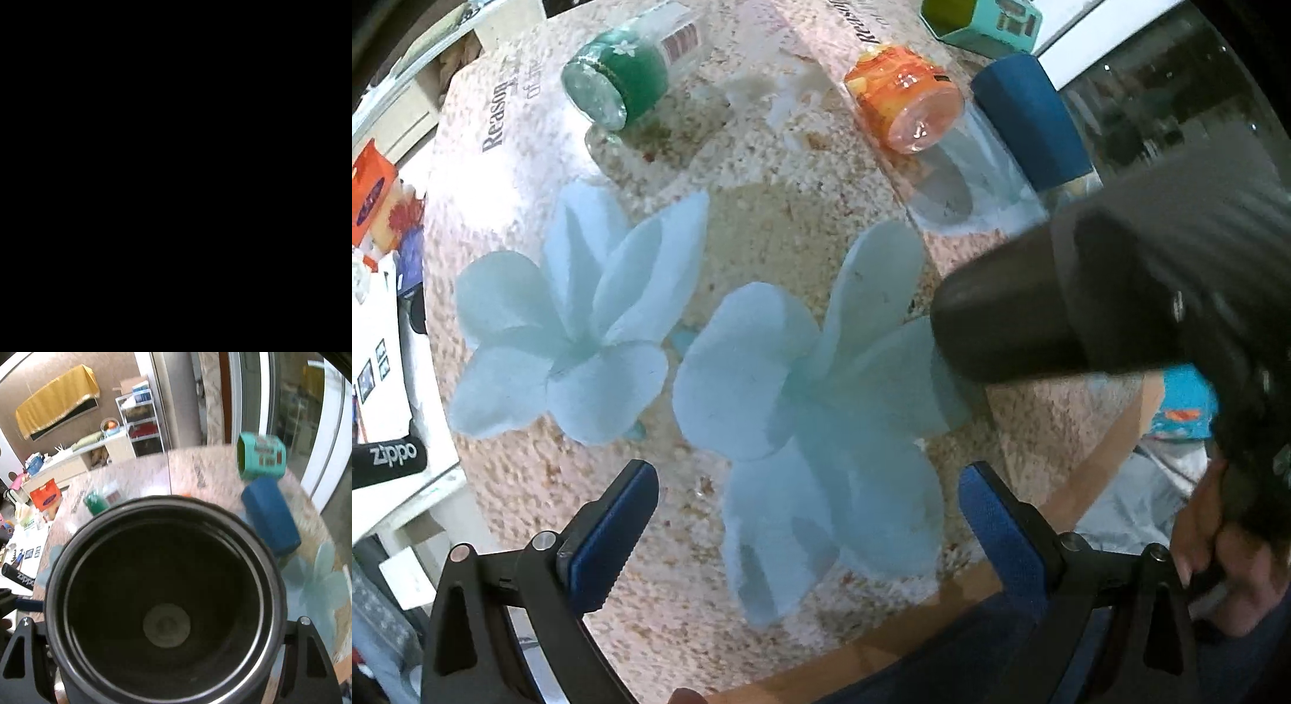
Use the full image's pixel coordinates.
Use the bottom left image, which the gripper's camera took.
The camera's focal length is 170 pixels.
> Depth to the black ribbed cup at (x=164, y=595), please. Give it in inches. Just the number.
4.3
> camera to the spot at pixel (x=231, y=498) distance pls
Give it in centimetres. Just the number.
30.7
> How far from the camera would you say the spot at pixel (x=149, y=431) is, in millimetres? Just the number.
1451
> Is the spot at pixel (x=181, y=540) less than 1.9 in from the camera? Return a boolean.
False
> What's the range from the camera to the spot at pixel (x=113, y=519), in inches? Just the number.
3.0
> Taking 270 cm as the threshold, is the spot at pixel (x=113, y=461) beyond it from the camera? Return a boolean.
False
